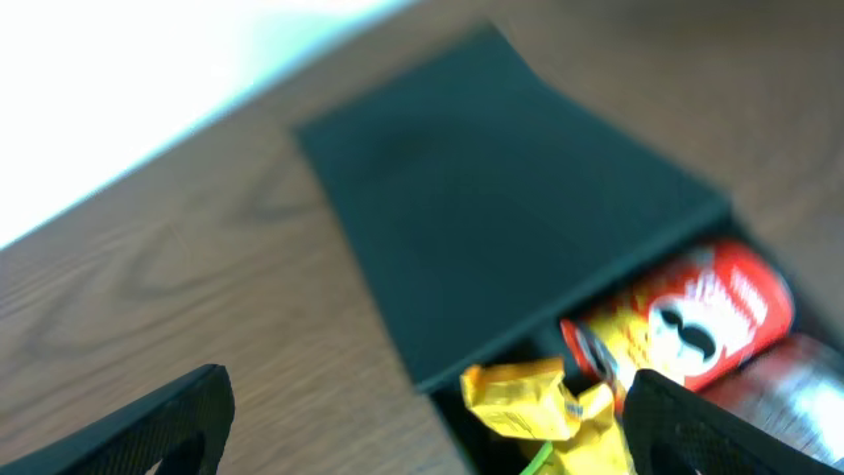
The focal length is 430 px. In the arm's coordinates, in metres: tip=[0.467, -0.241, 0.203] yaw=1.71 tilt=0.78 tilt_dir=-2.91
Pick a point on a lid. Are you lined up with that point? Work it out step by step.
Lid: pixel (505, 205)
Going straight down, the gripper lands at: (448, 383)
Offset right in the image ≈ 0.038 m
Offset up in the image ≈ 0.110 m
Image right, in the arm's axes = (cos(yaw), sin(yaw)) = (cos(1.71), sin(1.71)) = (-0.139, 0.990)
Image up, in the arm's axes = (-sin(yaw), cos(yaw)) = (-0.990, -0.139)
Move = offset right · image right + offset up · image up = 0.038 · (-0.139, 0.990) + 0.110 · (-0.990, -0.139) = (-0.114, 0.022) m
Target = tip + move = (0.467, -0.241) + (-0.114, 0.022) = (0.353, -0.219) m
Distance to move = √((-0.114)² + 0.022²) = 0.116 m
Lined up (within 0.02 m)? 0.116 ≥ 0.02, so no
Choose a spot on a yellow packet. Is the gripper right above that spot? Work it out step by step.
Yellow packet: pixel (517, 397)
Going straight down, the gripper lands at: (448, 383)
Offset right in the image ≈ 0.036 m
Offset up in the image ≈ -0.007 m
Image right, in the arm's axes = (cos(yaw), sin(yaw)) = (cos(1.71), sin(1.71)) = (-0.139, 0.990)
Image up, in the arm's axes = (-sin(yaw), cos(yaw)) = (-0.990, -0.139)
Move = offset right · image right + offset up · image up = 0.036 · (-0.139, 0.990) + (-0.007) · (-0.990, -0.139) = (0.002, 0.037) m
Target = tip + move = (0.467, -0.241) + (0.002, 0.037) = (0.469, -0.204) m
Distance to move = √(0.002² + 0.037²) = 0.037 m
Lined up (within 0.02 m)? 0.037 ≥ 0.02, so no
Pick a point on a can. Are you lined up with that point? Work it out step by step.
Can: pixel (704, 312)
Going straight down, the gripper lands at: (448, 383)
Offset right in the image ≈ 0.136 m
Offset up in the image ≈ 0.036 m
Image right, in the arm's axes = (cos(yaw), sin(yaw)) = (cos(1.71), sin(1.71)) = (-0.139, 0.990)
Image up, in the arm's axes = (-sin(yaw), cos(yaw)) = (-0.990, -0.139)
Move = offset right · image right + offset up · image up = 0.136 · (-0.139, 0.990) + 0.036 · (-0.990, -0.139) = (-0.055, 0.130) m
Target = tip + move = (0.467, -0.241) + (-0.055, 0.130) = (0.412, -0.111) m
Distance to move = √((-0.055)² + 0.130²) = 0.141 m
Lined up (within 0.02 m)? 0.141 ≥ 0.02, so no
